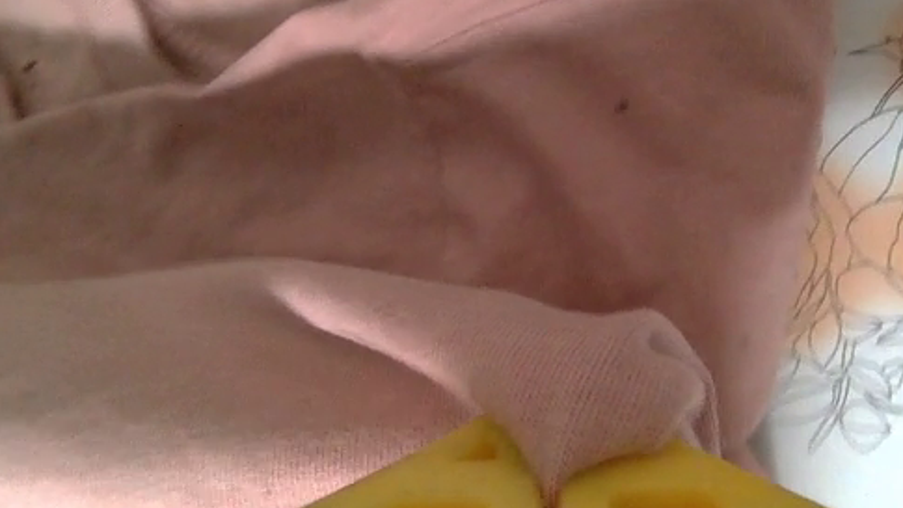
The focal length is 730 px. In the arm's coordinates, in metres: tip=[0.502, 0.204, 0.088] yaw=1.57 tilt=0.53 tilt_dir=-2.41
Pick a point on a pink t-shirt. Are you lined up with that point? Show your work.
Pink t-shirt: pixel (403, 153)
Where the gripper would land: (658, 318)
Offset right in the picture ≈ -0.057 m
Offset up in the picture ≈ 0.036 m
Picture right, in the arm's axes = (cos(yaw), sin(yaw)) = (cos(1.57), sin(1.57)) = (0.001, 1.000)
Picture up, in the arm's axes = (-sin(yaw), cos(yaw)) = (-1.000, 0.001)
Move = offset right × picture right + offset up × picture up = -0.057 × (0.001, 1.000) + 0.036 × (-1.000, 0.001) = (-0.036, -0.057) m
Target = tip + move = (0.502, 0.204) + (-0.036, -0.057) = (0.466, 0.147) m
Length of the move = √((-0.036)² + (-0.057)²) = 0.067 m
Lined up (within 0.02 m)? 0.067 ≥ 0.02, so no
